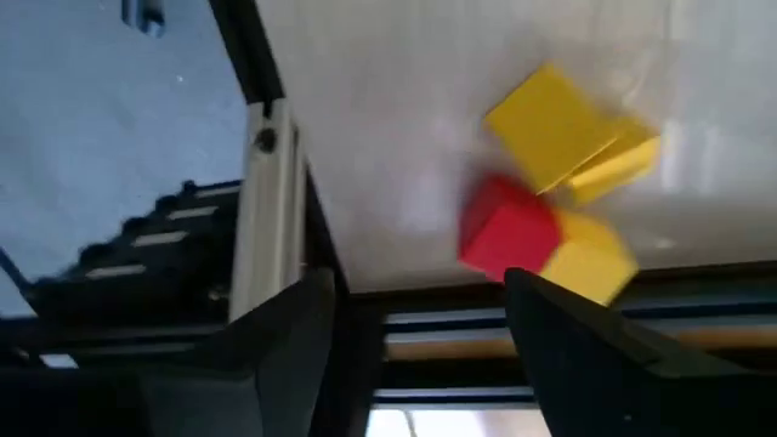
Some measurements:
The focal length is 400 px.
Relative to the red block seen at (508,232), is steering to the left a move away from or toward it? away from
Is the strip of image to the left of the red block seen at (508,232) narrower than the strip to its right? no
